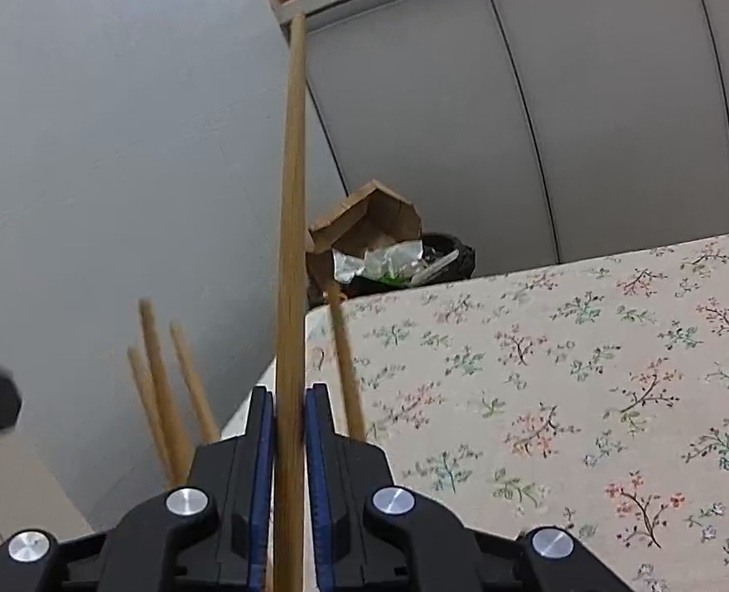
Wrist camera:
What distance separates pixel (377,411) from the camera, in mm?

Roughly 434 mm

Please estimate how far the table at (591,359) lies from pixel (586,121). Give it in mm.

Roughly 602 mm

Is the camera closer to pixel (460,73) than to the table at (591,359)?

No

What's the spatial distance between pixel (499,298) and pixel (460,73), in mm?

Roughly 523 mm

How far is pixel (499,298) from where the picture was taken, in mm?

Roughly 537 mm

How far does pixel (16,502) lie from the point of view of this shot, in mm?

Roughly 243 mm

Pixel (0,271) vs pixel (586,121), which is nearer the lens?

Pixel (0,271)

Let me know whether pixel (142,181) is farther from the camera than 1000 mm.

No

